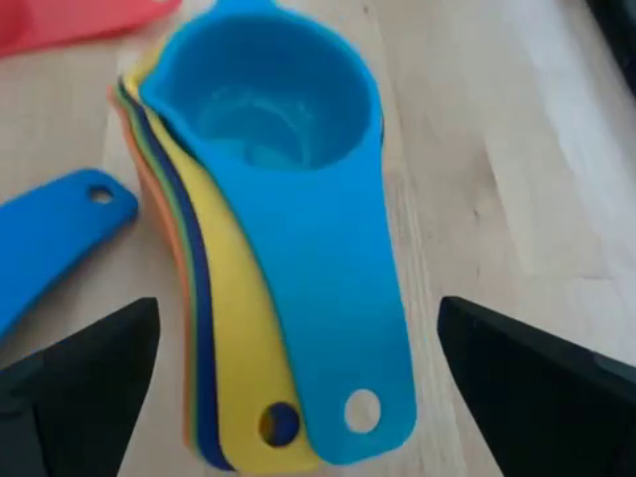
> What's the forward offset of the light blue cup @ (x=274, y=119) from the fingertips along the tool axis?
5.3 centimeters.
